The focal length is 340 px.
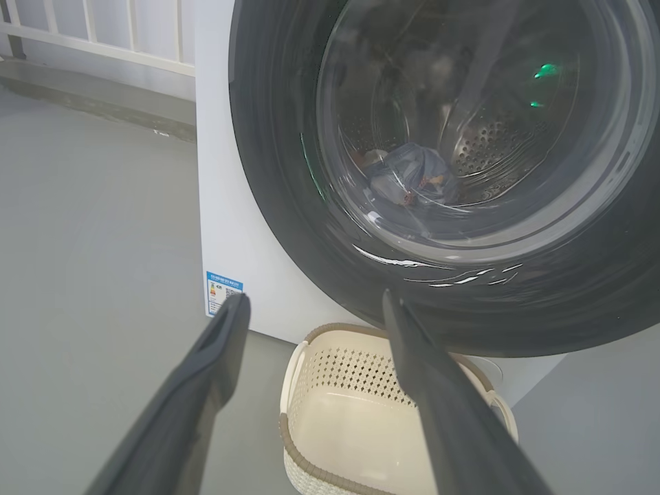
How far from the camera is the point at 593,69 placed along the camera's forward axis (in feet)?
0.98

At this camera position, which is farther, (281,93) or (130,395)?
(130,395)

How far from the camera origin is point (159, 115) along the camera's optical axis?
42.22 inches

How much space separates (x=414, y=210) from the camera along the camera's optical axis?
18.41 inches

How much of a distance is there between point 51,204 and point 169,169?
1.000 feet

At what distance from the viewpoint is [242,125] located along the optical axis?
36.2 cm

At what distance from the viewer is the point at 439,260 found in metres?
0.41

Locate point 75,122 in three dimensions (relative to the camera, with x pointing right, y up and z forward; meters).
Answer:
(-0.851, 0.418, 1.077)

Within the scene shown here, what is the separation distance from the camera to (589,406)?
2.051 feet

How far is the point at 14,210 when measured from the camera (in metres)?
0.75

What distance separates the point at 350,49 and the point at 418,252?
0.25 meters

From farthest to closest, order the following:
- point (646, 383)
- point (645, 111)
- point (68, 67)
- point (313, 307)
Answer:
point (68, 67), point (646, 383), point (313, 307), point (645, 111)

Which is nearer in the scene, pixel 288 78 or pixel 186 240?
pixel 288 78

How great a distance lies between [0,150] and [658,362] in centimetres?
180.7

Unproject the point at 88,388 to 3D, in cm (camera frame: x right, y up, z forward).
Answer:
(-36.2, -21.1, 49.0)

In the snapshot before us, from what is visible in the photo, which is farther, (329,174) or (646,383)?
(646,383)

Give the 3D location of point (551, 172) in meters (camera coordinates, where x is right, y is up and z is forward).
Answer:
(0.249, 0.083, 0.370)

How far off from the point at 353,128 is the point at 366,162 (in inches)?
2.36

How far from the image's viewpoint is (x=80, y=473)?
0.41 m

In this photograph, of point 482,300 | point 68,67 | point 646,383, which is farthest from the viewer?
point 68,67

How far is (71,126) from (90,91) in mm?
159

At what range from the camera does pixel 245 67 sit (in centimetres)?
32.8

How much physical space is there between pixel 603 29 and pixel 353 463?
1.916ft
